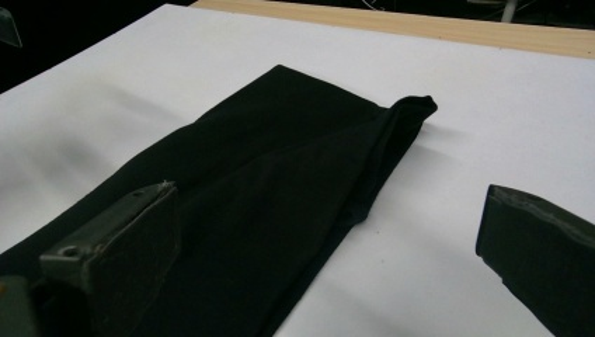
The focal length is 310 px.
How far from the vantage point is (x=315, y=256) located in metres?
0.20

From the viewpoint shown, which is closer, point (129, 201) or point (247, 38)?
point (129, 201)

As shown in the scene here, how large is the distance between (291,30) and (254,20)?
0.08 meters

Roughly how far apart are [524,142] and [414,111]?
3.39 inches

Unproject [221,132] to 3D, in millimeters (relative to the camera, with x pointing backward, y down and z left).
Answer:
(-296, -35, 74)

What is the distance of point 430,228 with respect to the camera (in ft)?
0.63

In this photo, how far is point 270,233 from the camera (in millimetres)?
211

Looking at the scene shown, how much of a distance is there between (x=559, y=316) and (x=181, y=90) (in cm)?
38.6

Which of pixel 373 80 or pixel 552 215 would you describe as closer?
pixel 552 215

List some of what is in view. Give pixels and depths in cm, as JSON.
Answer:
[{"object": "cloth", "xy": [267, 162], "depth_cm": 25.0}]

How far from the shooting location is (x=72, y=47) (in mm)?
601

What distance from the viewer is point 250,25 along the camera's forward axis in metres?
0.46

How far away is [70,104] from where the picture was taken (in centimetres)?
40.9

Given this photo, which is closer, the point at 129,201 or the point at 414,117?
the point at 129,201

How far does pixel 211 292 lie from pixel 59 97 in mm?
413

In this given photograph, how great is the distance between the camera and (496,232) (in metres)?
0.08

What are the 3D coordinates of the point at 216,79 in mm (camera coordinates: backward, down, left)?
(-373, -109, 98)

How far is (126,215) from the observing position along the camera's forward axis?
0.07m
